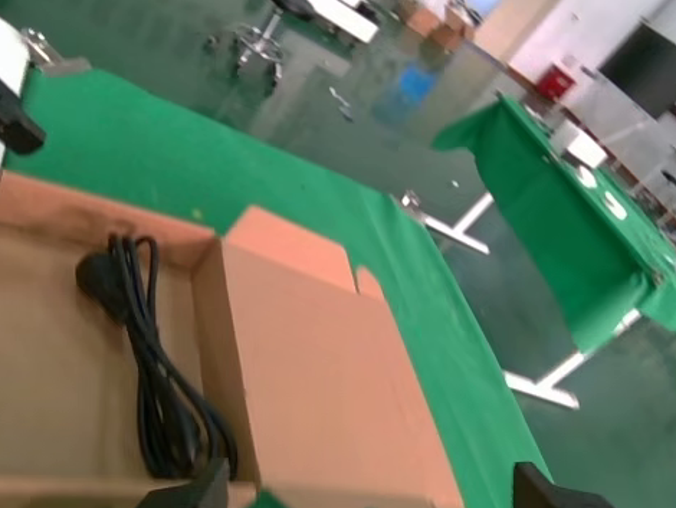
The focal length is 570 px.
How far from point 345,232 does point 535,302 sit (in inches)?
91.05

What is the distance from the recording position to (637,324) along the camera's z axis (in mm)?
3348

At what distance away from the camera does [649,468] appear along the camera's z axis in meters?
2.147

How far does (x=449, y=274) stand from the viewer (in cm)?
86.2

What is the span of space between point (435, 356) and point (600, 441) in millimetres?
1748

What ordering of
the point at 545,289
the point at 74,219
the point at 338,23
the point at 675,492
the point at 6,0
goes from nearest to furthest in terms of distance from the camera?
the point at 74,219 → the point at 675,492 → the point at 6,0 → the point at 545,289 → the point at 338,23

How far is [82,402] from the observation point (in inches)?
15.34

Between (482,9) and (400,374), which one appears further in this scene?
(482,9)

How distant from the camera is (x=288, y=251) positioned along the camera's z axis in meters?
0.580

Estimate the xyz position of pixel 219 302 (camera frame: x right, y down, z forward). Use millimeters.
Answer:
(-101, 42, 486)

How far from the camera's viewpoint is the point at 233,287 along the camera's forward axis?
1.608 feet

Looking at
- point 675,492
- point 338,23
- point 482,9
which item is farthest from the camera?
point 482,9

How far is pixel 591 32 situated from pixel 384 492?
749.5cm

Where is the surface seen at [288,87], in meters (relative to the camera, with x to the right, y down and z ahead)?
(-0.293, -0.993, 3.388)

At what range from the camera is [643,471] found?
2.098m

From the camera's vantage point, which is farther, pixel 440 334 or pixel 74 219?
pixel 440 334

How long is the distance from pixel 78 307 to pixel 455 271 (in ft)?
7.377

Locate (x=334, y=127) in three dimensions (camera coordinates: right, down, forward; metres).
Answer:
(-0.019, -0.743, 3.335)

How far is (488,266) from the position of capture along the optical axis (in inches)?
111.29

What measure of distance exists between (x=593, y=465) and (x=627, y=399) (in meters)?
0.703

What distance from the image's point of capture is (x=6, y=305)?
406 millimetres

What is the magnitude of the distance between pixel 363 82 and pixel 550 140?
86.56 inches
